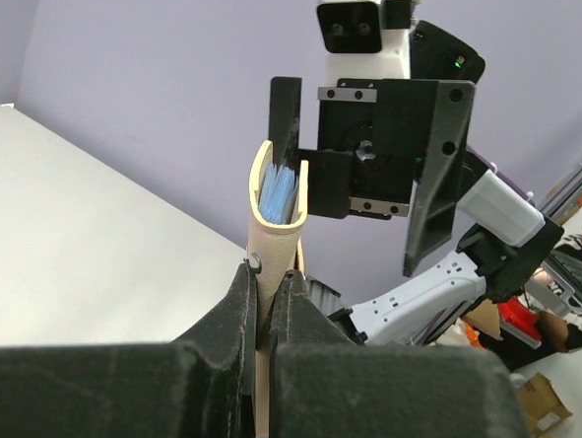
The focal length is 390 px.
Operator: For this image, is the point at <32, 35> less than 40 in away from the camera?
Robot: Yes.
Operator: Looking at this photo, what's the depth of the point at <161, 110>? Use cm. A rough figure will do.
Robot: The depth is 80 cm.
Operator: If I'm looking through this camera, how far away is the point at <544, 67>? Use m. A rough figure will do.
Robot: About 0.66 m.
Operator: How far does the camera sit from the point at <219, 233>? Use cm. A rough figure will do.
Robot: It's about 88 cm away.
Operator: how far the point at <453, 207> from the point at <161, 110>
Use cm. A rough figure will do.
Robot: Somewhere around 69 cm.
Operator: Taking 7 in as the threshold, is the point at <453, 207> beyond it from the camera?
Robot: Yes.
